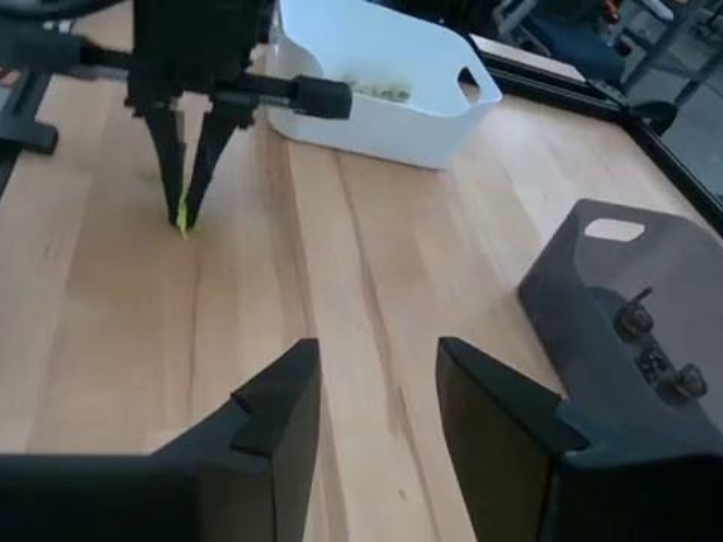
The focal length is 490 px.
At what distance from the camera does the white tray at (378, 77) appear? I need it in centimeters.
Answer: 52.2 centimeters
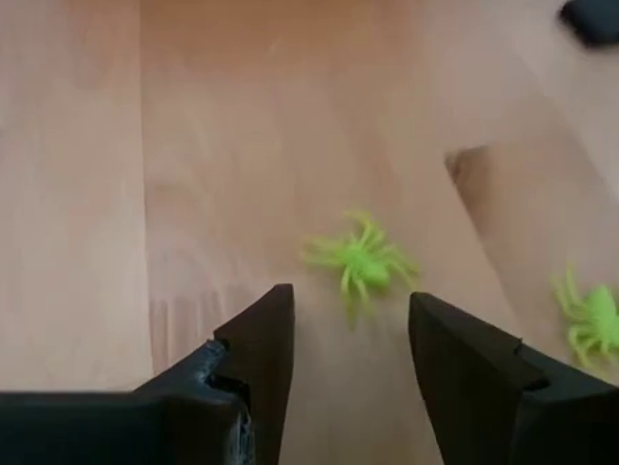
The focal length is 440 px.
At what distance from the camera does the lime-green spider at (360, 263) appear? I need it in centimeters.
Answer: 11.5 centimeters
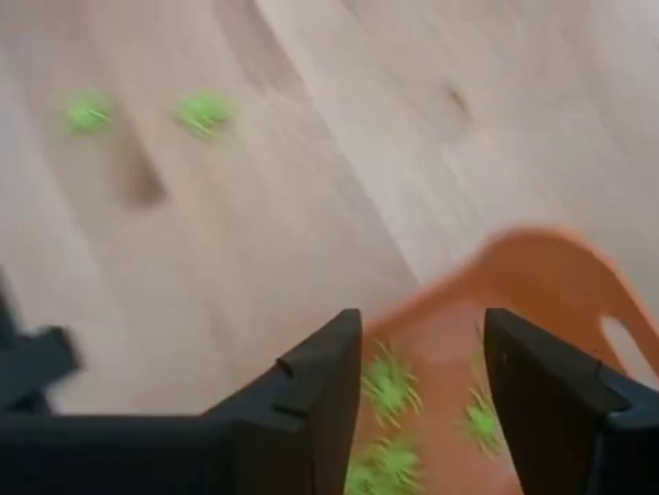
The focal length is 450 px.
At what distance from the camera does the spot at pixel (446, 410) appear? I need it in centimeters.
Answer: 22.8 centimeters
